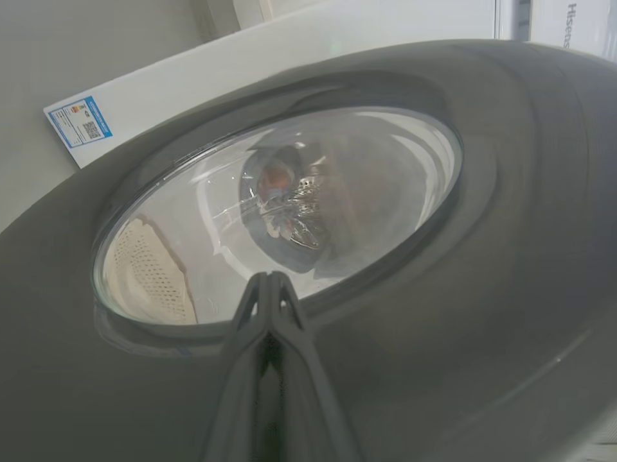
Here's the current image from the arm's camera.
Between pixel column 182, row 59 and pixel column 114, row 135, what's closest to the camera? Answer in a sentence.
Between pixel column 114, row 135 and pixel column 182, row 59, the nearer to the camera turns out to be pixel column 182, row 59.
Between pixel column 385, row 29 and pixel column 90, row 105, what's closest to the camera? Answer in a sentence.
Between pixel column 90, row 105 and pixel column 385, row 29, the nearer to the camera turns out to be pixel column 385, row 29.
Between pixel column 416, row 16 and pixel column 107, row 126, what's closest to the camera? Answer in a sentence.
Between pixel column 107, row 126 and pixel column 416, row 16, the nearer to the camera turns out to be pixel column 416, row 16.
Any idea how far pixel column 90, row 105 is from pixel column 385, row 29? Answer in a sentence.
Pixel column 90, row 105 and pixel column 385, row 29 are 42.2 cm apart.
